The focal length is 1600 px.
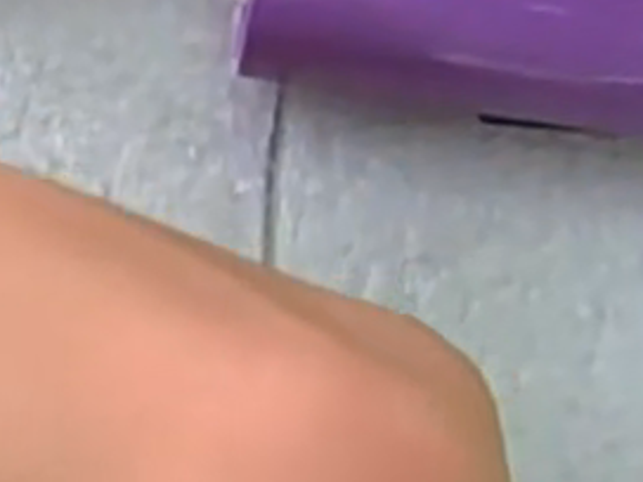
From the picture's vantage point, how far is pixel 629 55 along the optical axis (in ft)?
0.652

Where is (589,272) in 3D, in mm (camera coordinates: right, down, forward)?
(33, 4, 204)

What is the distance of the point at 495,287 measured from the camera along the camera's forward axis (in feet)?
0.658

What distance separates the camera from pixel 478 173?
205mm

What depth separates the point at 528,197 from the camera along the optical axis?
0.206 meters

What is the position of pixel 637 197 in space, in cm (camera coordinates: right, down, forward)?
(4.0, -0.6, 20.8)

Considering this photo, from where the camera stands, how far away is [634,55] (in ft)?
0.652

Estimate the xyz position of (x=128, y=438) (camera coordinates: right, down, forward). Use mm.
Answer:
(-13, 14, 110)

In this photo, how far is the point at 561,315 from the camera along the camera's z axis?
0.201 m

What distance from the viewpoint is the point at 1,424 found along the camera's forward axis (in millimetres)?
111

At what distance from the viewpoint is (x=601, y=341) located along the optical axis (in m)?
0.200

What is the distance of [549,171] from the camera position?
0.208 meters
